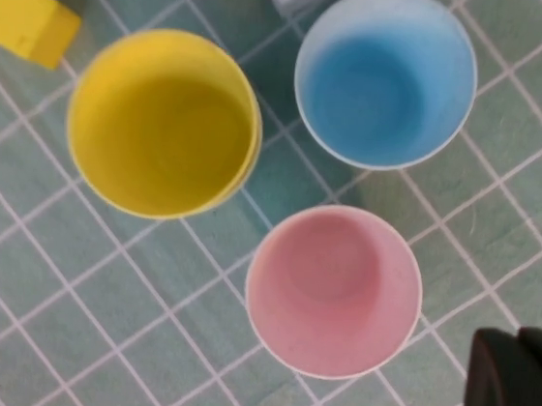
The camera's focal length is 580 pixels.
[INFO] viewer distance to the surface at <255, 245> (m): 0.327
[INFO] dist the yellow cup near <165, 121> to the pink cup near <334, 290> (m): 0.130
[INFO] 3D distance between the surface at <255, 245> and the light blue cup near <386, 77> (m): 0.116
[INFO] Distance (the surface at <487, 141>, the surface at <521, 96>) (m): 0.030
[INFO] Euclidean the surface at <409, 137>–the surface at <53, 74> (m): 0.199
